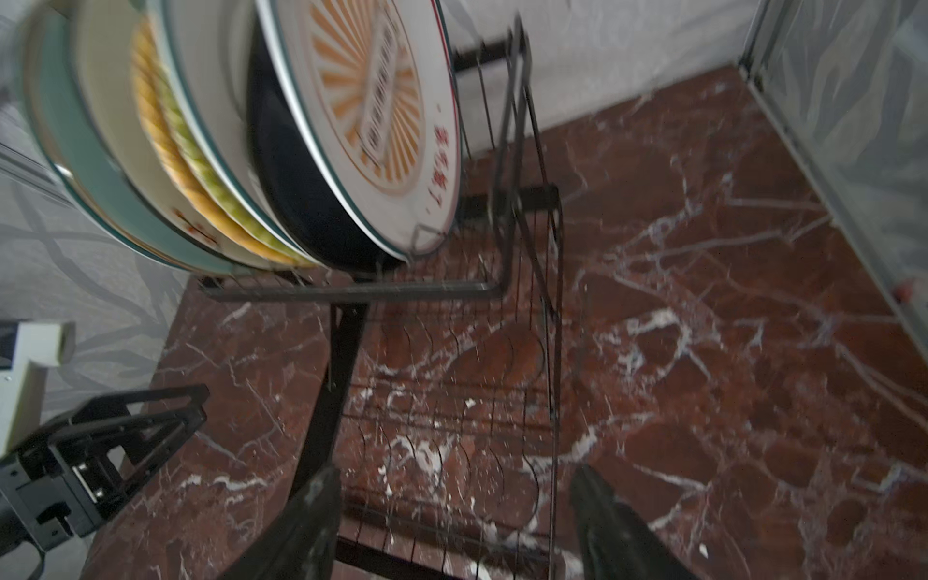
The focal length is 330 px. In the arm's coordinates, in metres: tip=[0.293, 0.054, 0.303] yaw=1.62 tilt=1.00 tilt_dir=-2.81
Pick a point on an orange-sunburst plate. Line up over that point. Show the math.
Orange-sunburst plate: pixel (382, 110)
Spot straight below the gripper: (563, 473)
Offset right in the image: about -0.047 m
Offset up in the image: about 0.188 m
Image right, in the arm's axes = (cos(yaw), sin(yaw)) = (cos(1.62), sin(1.62)) = (-0.049, 0.999)
Image up, in the arm's axes = (-sin(yaw), cos(yaw)) = (-0.999, -0.049)
Move = offset right * image right + offset up * image up = -0.047 * (-0.049, 0.999) + 0.188 * (-0.999, -0.049) = (-0.186, -0.056) m
Goal = tip + move = (0.293, 0.054) + (-0.186, -0.056) = (0.107, -0.002) m
Length of the move = sqrt((-0.186)^2 + (-0.056)^2) = 0.194 m
Lined up before the move (within 0.02 m)? 0.194 >= 0.02, so no
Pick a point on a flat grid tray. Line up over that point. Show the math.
Flat grid tray: pixel (452, 401)
Spot straight below the gripper: (563, 473)
Offset right in the image: about -0.124 m
Offset up in the image: about 0.076 m
Image right, in the arm's axes = (cos(yaw), sin(yaw)) = (cos(1.62), sin(1.62)) = (-0.049, 0.999)
Image up, in the arm's axes = (-sin(yaw), cos(yaw)) = (-0.999, -0.049)
Move = offset right * image right + offset up * image up = -0.124 * (-0.049, 0.999) + 0.076 * (-0.999, -0.049) = (-0.070, -0.128) m
Goal = tip + move = (0.293, 0.054) + (-0.070, -0.128) = (0.223, -0.074) m
Length of the move = sqrt((-0.070)^2 + (-0.128)^2) = 0.146 m
Lined up before the move (within 0.02 m)? 0.146 >= 0.02, so no
